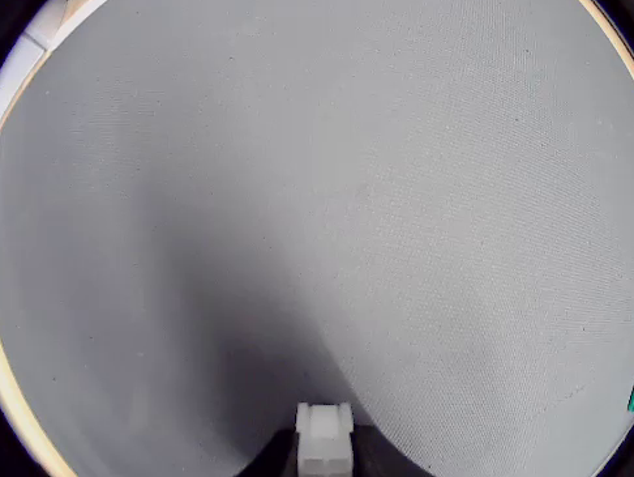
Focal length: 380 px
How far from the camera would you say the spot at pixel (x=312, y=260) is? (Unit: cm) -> ~7.8 cm.
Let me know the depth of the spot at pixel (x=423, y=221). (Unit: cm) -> ~7.7 cm.
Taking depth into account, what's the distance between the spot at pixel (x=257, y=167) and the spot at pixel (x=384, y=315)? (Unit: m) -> ~0.042 m.
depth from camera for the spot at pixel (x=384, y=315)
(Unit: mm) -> ~77 mm.
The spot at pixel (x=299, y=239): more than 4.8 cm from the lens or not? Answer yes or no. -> Yes.
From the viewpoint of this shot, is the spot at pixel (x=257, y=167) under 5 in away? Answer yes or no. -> Yes.
